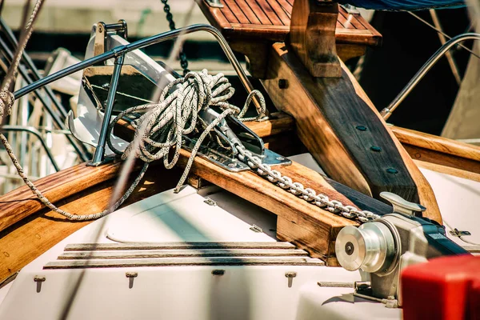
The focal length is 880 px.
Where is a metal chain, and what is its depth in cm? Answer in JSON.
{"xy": [302, 190], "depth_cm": 235.3}
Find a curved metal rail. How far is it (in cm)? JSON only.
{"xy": [117, 72], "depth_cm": 263.4}
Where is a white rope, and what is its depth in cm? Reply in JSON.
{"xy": [181, 118], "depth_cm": 257.6}
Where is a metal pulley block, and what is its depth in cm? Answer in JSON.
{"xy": [393, 246], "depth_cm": 198.2}
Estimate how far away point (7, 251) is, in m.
2.327
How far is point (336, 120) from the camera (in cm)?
284.5
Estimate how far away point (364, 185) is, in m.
2.644
